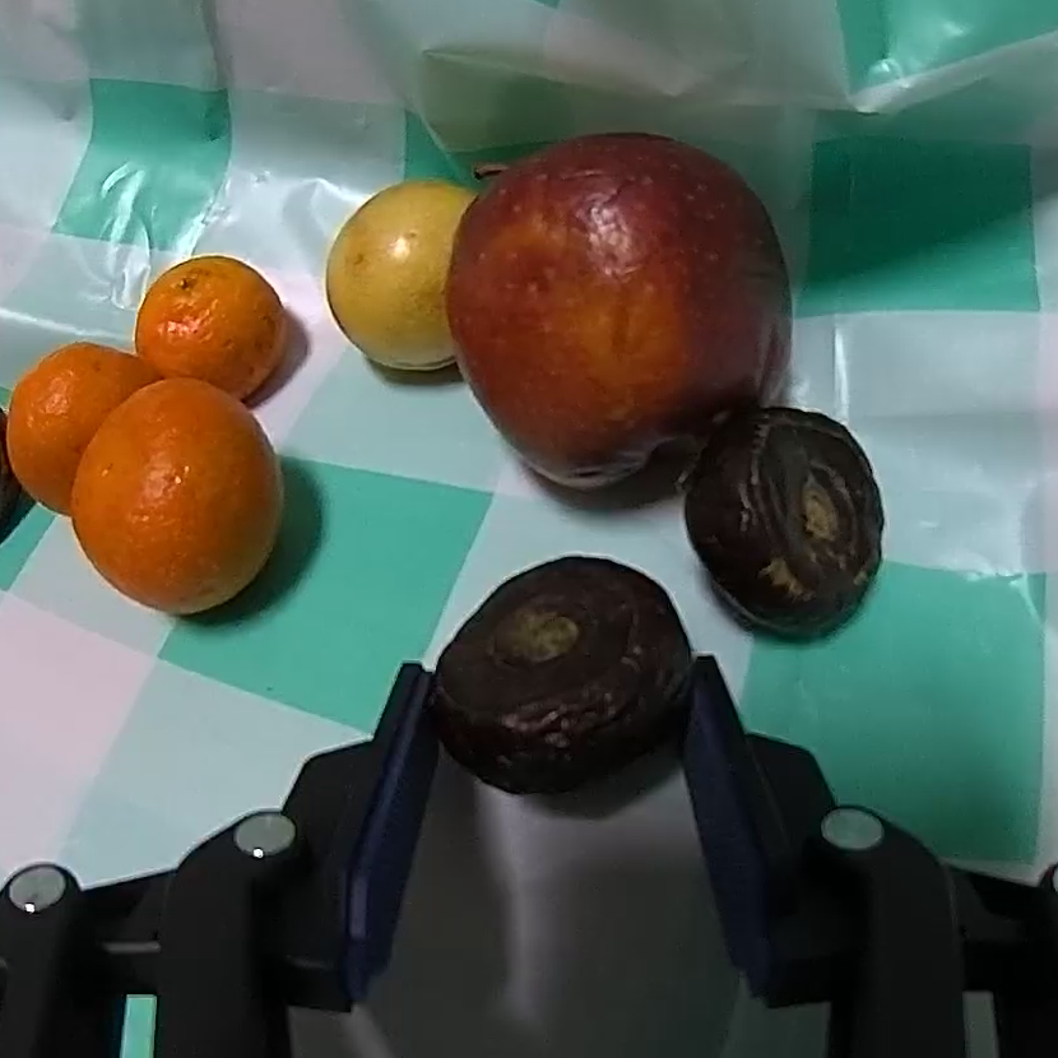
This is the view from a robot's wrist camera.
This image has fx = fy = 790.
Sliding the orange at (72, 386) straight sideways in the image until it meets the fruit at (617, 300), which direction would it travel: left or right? right
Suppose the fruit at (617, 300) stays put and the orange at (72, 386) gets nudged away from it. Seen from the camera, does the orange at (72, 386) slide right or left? left
